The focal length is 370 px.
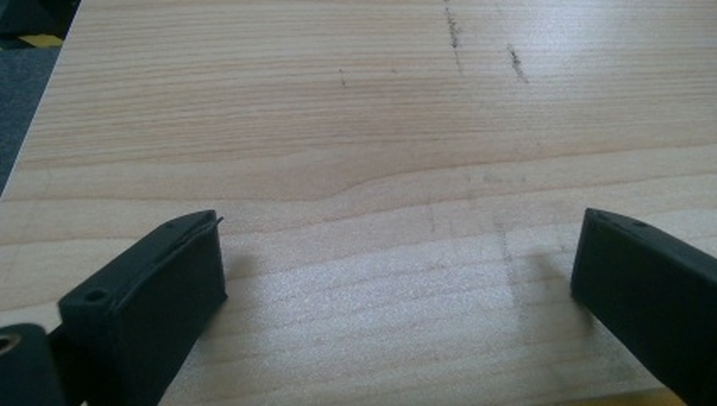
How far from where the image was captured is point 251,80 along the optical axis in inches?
5.27

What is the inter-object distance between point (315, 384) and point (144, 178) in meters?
0.082

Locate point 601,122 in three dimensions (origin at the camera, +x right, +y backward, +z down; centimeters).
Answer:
(8.3, -12.5, -2.8)

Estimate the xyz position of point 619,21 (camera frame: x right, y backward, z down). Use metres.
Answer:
(0.105, -0.146, -0.073)

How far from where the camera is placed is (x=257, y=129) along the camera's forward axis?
0.408 ft

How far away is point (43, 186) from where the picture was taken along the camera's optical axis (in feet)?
0.379

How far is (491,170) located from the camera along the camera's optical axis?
0.383 feet

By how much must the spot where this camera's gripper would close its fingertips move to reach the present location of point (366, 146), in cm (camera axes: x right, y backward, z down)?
(-0.7, -0.8, -2.6)

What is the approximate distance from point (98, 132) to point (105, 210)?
0.031 m

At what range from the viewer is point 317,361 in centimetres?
9.2

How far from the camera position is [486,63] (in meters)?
0.137

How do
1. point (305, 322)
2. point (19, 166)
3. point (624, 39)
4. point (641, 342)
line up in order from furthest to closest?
point (624, 39)
point (19, 166)
point (305, 322)
point (641, 342)

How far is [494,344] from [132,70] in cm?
15.4

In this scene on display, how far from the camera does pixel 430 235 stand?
107 millimetres

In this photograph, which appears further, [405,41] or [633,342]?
[405,41]

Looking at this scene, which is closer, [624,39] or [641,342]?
[641,342]

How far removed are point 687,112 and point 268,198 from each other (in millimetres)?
145

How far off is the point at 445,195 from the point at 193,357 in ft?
0.271

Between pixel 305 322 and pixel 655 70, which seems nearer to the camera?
pixel 305 322

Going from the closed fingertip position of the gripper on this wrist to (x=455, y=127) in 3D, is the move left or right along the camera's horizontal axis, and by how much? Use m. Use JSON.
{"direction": "right", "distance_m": 0.023}

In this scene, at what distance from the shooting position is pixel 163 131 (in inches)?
4.90

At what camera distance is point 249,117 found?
0.127 meters

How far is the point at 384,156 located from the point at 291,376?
2.73 inches

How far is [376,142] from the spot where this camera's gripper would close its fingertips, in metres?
0.029

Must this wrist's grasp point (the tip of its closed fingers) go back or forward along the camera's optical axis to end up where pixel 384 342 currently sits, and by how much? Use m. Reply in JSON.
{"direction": "back", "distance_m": 0.019}

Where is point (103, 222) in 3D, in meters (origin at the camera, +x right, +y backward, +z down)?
(-0.077, -0.110, 0.006)

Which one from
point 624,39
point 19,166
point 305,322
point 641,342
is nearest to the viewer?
point 641,342
